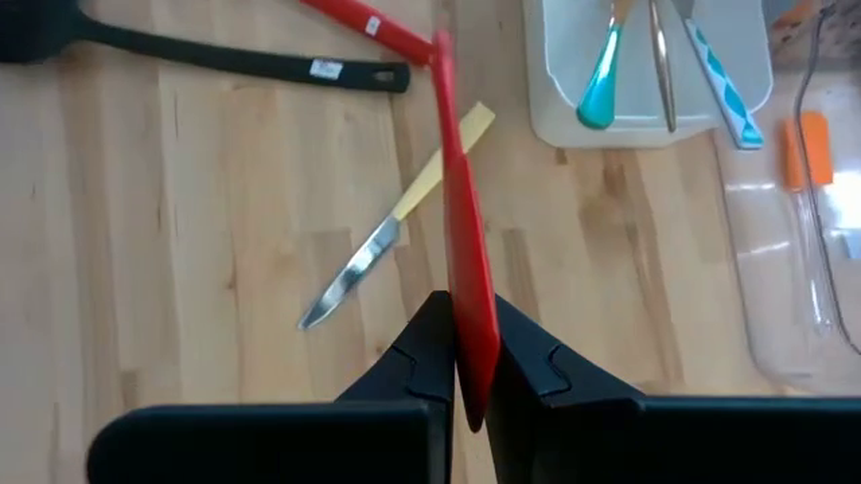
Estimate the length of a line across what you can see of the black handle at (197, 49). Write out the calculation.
True size ≈ 24.9 cm
Edges: (78, 31), (408, 81)
Apparent size = √((408 − 78)² + (81 − 31)²) = 334 px
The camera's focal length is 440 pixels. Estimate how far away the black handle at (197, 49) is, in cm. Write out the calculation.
Distance = focal length × true size / apparent size = 440 × 24.9 / 334 = 32.8 cm
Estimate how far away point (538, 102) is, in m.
0.317
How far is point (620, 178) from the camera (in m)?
0.344
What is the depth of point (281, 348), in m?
0.316
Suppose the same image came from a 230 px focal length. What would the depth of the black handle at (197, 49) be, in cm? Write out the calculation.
Distance = focal length × true size / apparent size = 230 × 24.9 / 334 = 17.1 cm
